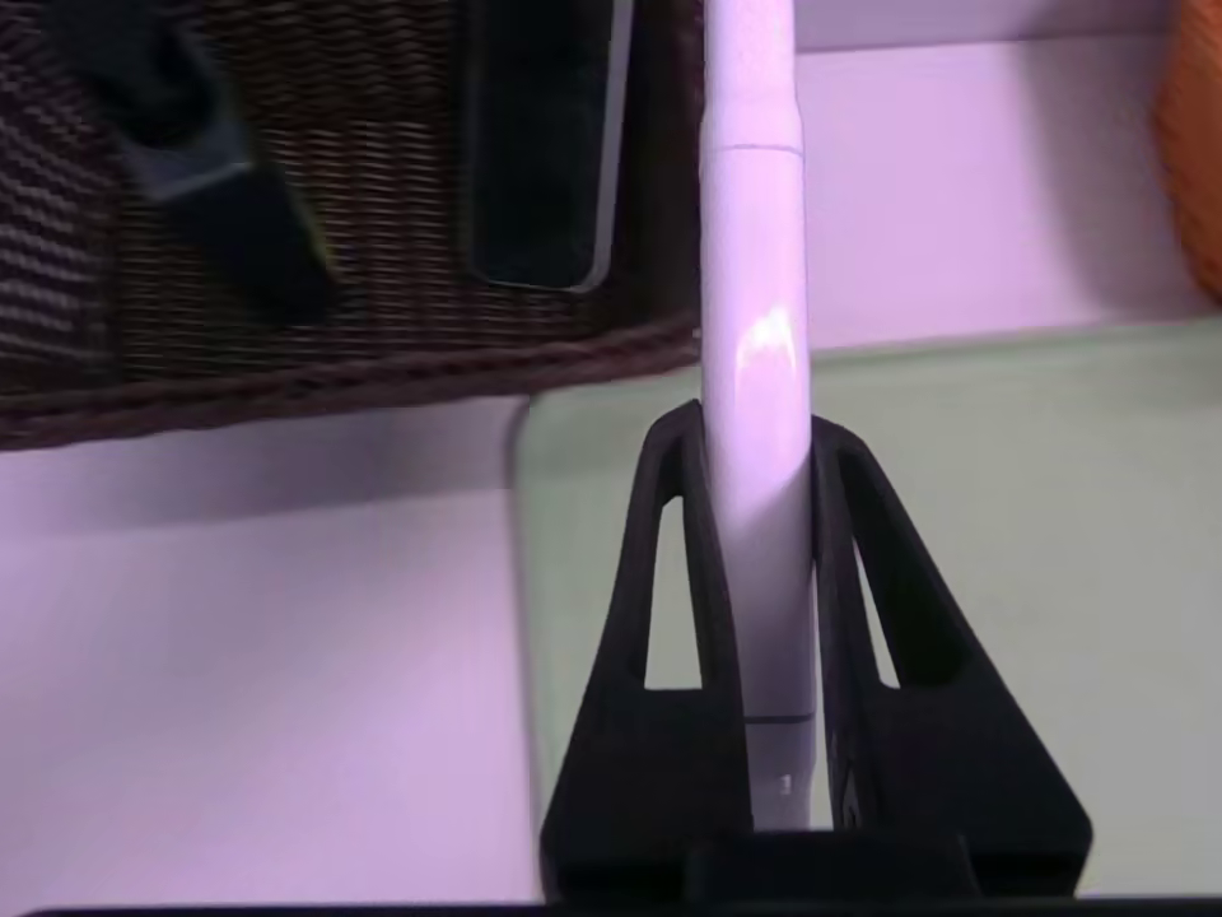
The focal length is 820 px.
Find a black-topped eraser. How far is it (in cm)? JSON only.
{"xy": [238, 213], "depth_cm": 28.4}
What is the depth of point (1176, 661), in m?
0.35
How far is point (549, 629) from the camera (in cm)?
34.0
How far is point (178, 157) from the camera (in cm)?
26.4
